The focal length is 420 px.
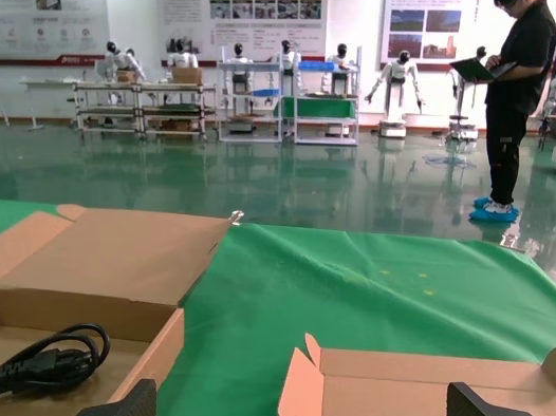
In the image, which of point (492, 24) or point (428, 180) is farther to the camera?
point (492, 24)

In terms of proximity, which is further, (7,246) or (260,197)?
(260,197)

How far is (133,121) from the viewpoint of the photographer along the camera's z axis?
18.131 ft

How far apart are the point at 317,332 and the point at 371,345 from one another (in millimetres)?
65

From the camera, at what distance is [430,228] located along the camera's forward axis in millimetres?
2619

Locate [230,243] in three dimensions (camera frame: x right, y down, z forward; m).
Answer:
(-0.081, 0.062, 0.718)

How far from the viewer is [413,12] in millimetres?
5006

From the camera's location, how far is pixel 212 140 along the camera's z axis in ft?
16.262

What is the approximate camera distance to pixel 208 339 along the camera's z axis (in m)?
0.475

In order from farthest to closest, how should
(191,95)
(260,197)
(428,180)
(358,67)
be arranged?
(191,95), (358,67), (428,180), (260,197)

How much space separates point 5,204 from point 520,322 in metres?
1.010

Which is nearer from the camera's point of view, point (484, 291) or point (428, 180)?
point (484, 291)

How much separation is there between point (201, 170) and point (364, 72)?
2725 millimetres

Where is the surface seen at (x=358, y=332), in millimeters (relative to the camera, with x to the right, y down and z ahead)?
(97, 149, 490)

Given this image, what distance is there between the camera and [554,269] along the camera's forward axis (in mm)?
2141

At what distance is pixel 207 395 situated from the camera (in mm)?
391

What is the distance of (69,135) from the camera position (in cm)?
539.7

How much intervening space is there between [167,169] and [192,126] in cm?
151.0

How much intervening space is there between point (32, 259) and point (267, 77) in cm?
489.8

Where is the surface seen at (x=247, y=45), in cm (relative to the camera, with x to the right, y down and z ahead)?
(-39.3, -212.7, 551.1)

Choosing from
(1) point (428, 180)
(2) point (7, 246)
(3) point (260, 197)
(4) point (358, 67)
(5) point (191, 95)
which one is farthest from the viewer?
(5) point (191, 95)

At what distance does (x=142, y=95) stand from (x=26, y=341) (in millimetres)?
5274

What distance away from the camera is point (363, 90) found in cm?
536.9
